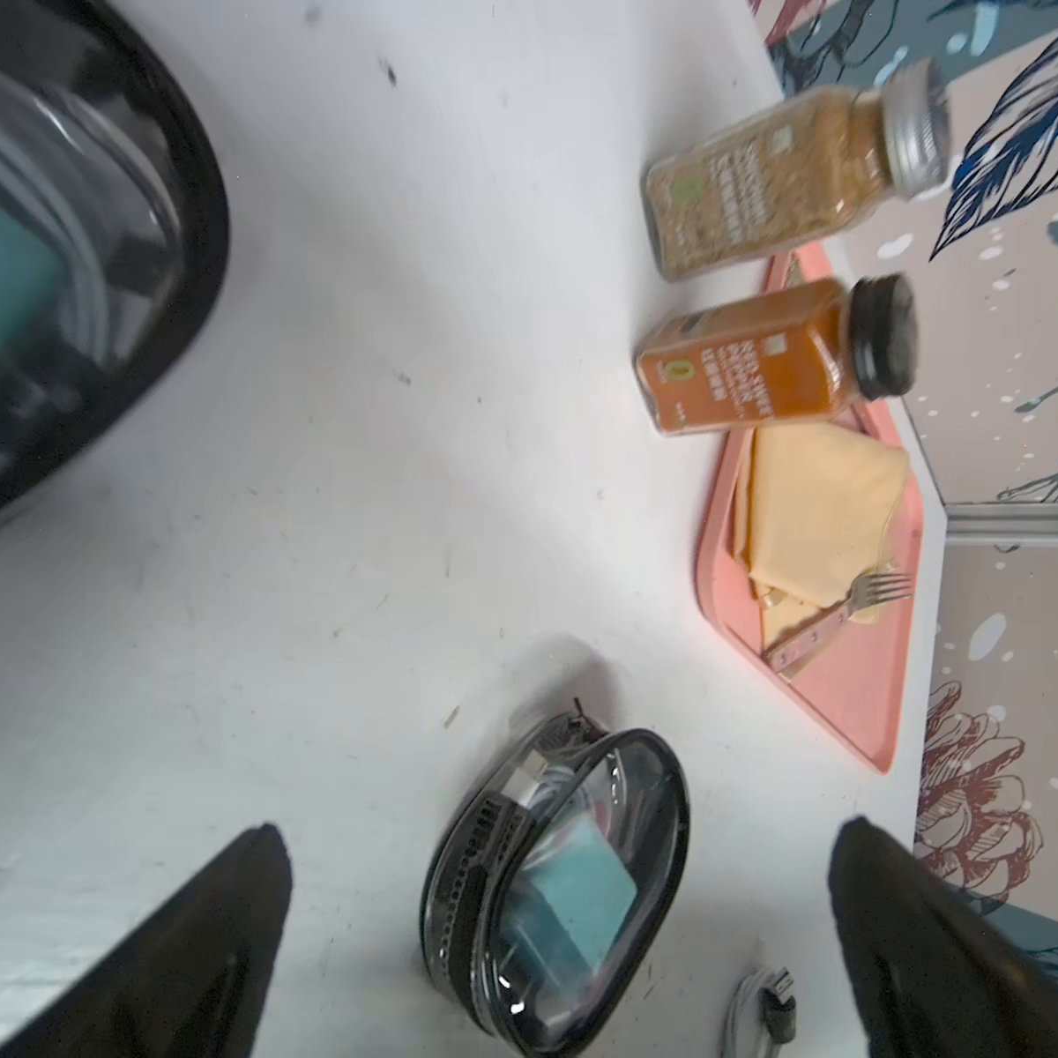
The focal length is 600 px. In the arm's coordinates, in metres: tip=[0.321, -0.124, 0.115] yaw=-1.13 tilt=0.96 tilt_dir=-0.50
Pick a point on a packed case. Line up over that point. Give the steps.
Packed case: at (555, 904)
Spot straight below the gripper: (282, 727)
Gap right in the picture ≈ 0.074 m
Gap up in the picture ≈ -0.064 m
Picture right, in the arm's axes = (cos(yaw), sin(yaw)) = (cos(-1.13), sin(-1.13)) = (0.427, -0.904)
Picture up, in the arm's axes = (-sin(yaw), cos(yaw)) = (0.904, 0.427)
Move = gap right × picture right + gap up × picture up = 0.074 × (0.427, -0.904) + (-0.064) × (0.904, 0.427) = (-0.026, -0.094) m
Goal = tip + move = (0.321, -0.124) + (-0.026, -0.094) = (0.295, -0.218) m
Distance to move = √((-0.026)² + (-0.094)²) = 0.098 m
Already lined up (within 0.02 m)? 0.098 ≥ 0.02, so no
